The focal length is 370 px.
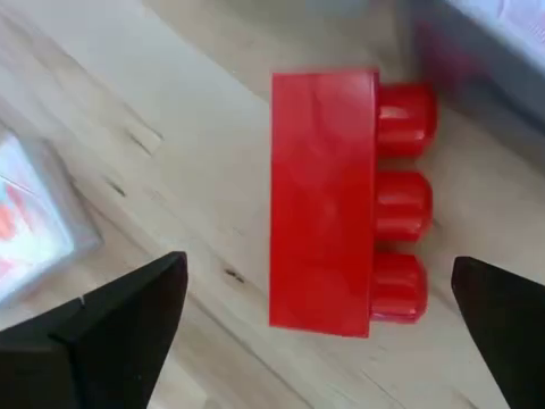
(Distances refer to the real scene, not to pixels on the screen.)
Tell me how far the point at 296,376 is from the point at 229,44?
15.8 centimetres

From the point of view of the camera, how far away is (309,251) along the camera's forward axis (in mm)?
133

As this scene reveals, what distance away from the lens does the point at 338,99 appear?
12.7cm

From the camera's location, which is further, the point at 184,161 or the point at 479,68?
the point at 184,161

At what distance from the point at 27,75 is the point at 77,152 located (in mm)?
53

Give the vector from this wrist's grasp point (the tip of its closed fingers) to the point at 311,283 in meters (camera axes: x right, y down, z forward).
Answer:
(-0.001, 0.010, 0.025)

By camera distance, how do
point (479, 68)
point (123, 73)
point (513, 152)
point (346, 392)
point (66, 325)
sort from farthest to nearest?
1. point (123, 73)
2. point (346, 392)
3. point (513, 152)
4. point (479, 68)
5. point (66, 325)

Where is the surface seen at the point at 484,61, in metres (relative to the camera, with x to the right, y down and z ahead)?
(0.065, -0.044, 0.110)

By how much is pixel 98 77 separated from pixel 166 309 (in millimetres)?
150

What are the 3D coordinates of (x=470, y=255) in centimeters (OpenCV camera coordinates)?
(8.2, 2.1, 14.7)

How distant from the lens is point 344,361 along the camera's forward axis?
6.54 inches

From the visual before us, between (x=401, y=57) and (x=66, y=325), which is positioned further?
(x=401, y=57)

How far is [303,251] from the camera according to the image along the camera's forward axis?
13.4cm

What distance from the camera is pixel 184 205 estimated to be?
184 millimetres

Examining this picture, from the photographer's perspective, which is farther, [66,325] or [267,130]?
[267,130]

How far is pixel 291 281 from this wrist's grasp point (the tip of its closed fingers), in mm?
30

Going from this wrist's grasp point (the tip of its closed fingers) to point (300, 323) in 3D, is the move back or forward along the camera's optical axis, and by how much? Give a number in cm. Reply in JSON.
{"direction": "forward", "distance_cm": 2.9}

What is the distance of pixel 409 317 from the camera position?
13.1 cm

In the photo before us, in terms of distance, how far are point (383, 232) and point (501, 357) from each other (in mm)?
55

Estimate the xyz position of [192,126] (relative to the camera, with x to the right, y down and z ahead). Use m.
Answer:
(-0.038, -0.037, 0.179)

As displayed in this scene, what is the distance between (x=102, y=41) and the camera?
0.626 feet

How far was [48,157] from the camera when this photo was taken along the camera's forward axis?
19.7 cm

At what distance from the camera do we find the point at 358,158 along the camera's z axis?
0.126m

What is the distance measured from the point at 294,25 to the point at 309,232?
93mm

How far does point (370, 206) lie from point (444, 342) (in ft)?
0.248

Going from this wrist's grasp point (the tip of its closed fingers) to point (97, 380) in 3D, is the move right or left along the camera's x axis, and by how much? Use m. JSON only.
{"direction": "left", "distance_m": 0.046}

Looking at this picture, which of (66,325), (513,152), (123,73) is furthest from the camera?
(123,73)
